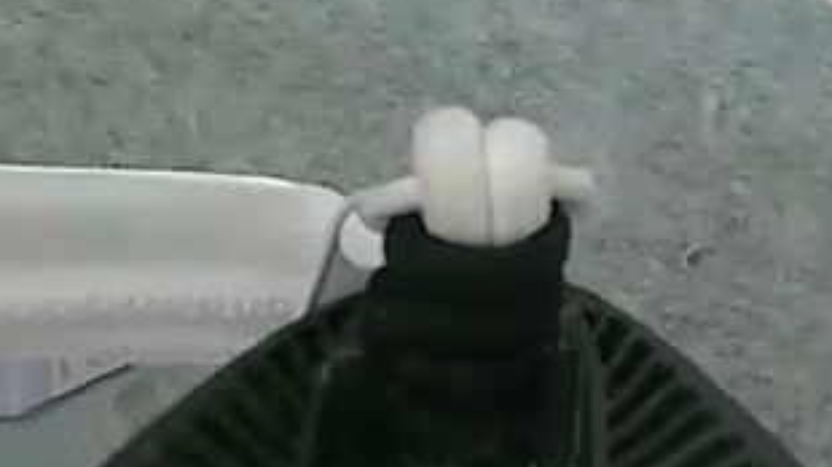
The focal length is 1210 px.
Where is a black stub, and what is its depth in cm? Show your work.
Location: (457, 320)
Edge pixels: (366, 374), (551, 374)
Span in the image = 551 − 366 = 185 px
True span ≈ 1.8 cm
Depth = focal length × true span ÷ span in the image = 1210 × 1.8 ÷ 185 = 11.8 cm
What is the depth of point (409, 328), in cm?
11.5
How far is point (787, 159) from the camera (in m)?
0.471
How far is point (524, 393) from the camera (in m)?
0.119
